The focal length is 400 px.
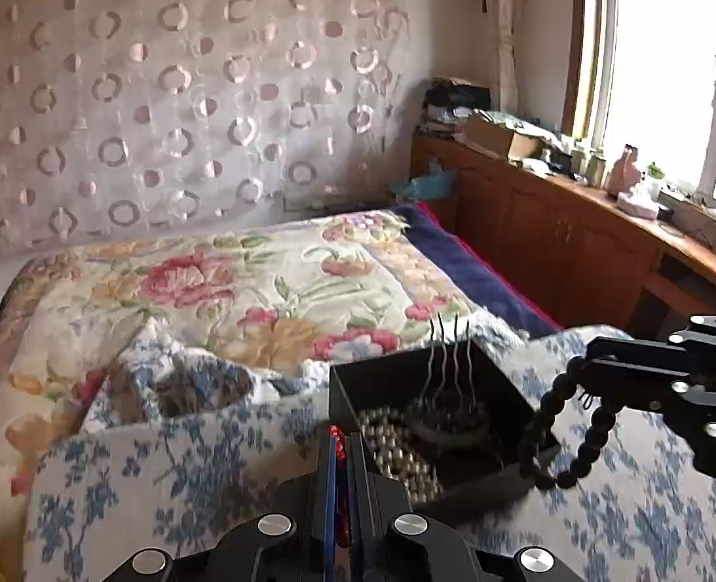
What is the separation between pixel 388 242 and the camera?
132.8 cm

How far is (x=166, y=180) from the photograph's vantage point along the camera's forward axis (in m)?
1.754

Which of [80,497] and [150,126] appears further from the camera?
[150,126]

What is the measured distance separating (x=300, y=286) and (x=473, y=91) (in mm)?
1611

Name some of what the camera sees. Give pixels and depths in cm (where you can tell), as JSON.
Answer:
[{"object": "dark hair comb", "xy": [450, 404], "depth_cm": 30.2}, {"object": "black box", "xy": [381, 371], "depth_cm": 30.5}, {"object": "bead bracelet", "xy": [561, 430]}, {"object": "red cord bracelet", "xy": [339, 447]}, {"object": "blue floral bedspread", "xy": [185, 476], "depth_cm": 25.3}, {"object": "wooden cabinet", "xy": [571, 227], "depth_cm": 138.8}]

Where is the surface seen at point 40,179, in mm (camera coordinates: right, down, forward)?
(-1481, -593, 1426)

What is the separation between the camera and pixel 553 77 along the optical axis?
1.683 m

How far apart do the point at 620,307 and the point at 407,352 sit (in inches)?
50.69

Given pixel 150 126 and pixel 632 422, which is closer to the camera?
pixel 632 422

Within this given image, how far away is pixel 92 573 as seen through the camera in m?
0.170

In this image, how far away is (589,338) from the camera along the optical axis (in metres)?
0.443

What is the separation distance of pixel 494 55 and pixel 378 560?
7.603 feet

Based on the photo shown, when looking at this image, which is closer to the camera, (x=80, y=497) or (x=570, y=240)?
(x=80, y=497)

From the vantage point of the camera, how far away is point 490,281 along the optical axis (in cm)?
113.7

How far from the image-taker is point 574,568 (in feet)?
0.656

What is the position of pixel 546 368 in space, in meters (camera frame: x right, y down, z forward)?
(0.200, 0.077, 0.388)

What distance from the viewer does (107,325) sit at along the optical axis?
2.775ft

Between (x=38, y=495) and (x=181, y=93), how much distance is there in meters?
1.845
